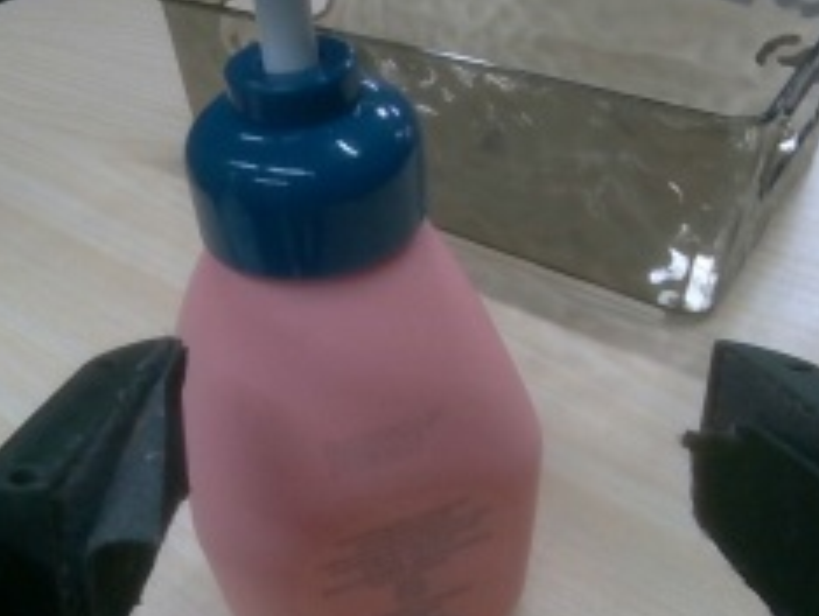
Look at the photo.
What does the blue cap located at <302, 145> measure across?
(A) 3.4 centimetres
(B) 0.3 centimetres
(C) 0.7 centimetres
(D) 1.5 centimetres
A
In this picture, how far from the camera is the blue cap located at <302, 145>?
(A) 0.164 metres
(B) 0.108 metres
B
